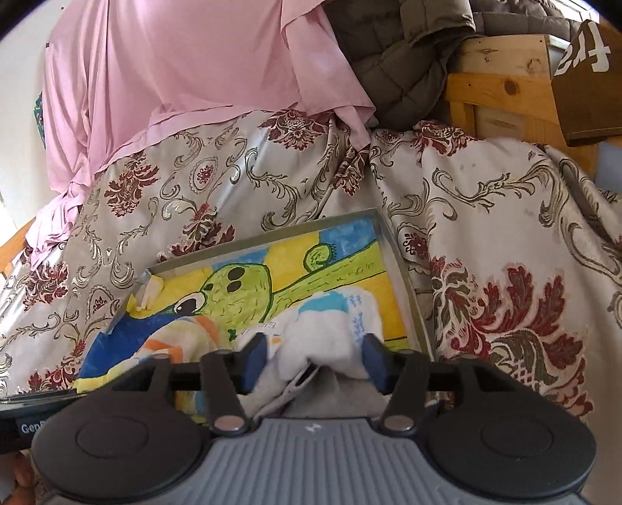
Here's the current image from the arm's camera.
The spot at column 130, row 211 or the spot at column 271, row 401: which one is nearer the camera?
the spot at column 271, row 401

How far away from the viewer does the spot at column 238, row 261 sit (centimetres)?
36.8 centimetres

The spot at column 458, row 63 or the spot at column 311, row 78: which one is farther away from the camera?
the spot at column 311, row 78

